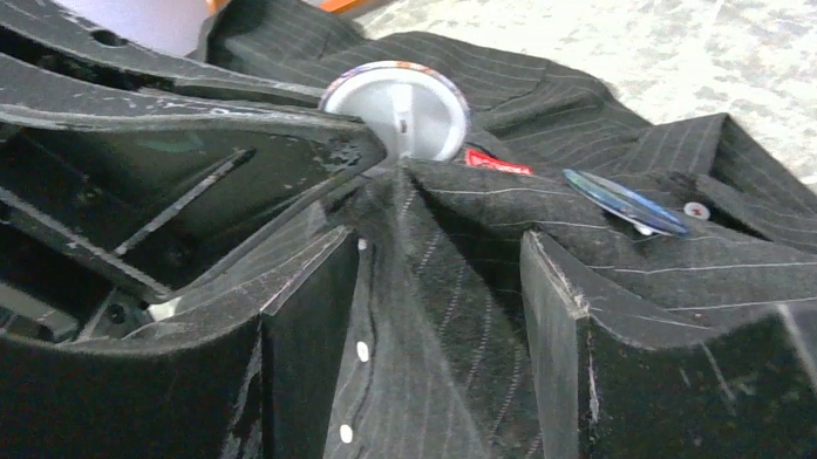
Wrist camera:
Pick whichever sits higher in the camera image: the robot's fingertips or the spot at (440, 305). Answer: In the camera image, the robot's fingertips appear higher than the spot at (440, 305).
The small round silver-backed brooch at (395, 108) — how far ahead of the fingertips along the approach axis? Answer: For the fingertips to be even with the small round silver-backed brooch at (395, 108), the arm must advance 2.4 cm.
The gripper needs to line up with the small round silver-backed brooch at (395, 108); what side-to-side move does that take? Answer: The side-to-side move that centers the gripper on the small round silver-backed brooch at (395, 108) is 1.2 cm to the left.
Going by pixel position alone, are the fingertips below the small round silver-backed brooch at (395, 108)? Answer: Yes.
